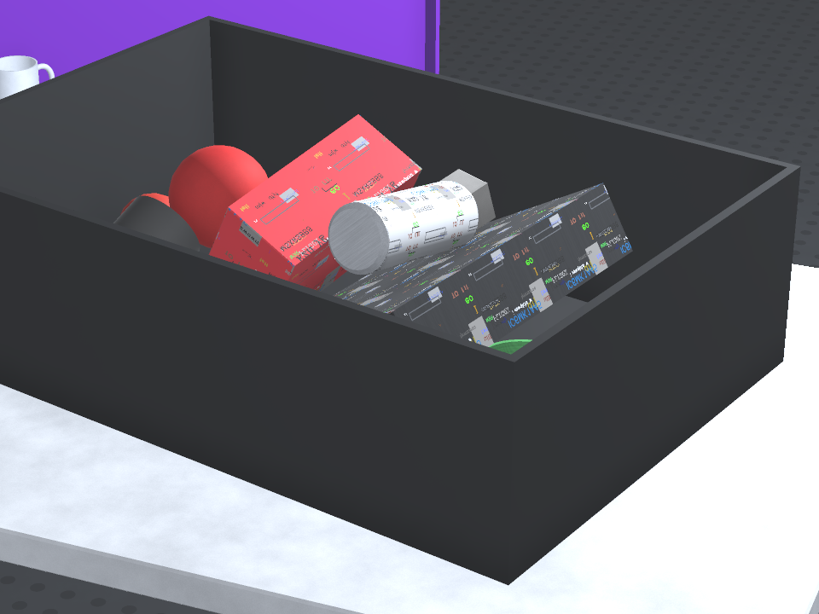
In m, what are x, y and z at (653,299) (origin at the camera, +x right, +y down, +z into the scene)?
(0.172, -0.005, 1.536)

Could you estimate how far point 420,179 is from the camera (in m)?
1.910

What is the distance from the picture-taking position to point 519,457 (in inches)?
56.51

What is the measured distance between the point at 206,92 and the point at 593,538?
68.3 centimetres

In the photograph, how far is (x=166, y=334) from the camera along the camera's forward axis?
1.584 metres

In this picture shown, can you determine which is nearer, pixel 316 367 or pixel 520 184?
pixel 316 367

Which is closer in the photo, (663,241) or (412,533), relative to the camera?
(412,533)

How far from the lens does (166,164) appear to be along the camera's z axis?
78.56 inches

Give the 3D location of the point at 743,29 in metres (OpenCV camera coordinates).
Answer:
(0.675, -0.561, 4.416)

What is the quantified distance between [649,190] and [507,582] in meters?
0.428

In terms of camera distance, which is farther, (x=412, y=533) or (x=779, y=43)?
(x=779, y=43)

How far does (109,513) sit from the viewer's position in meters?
1.554

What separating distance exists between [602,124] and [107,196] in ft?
1.507

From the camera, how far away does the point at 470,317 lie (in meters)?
1.542

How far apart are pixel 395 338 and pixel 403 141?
0.484 m

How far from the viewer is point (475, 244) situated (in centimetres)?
165.9

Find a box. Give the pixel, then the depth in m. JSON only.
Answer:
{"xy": [308, 204], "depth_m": 1.643}

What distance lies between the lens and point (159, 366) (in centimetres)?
160.2
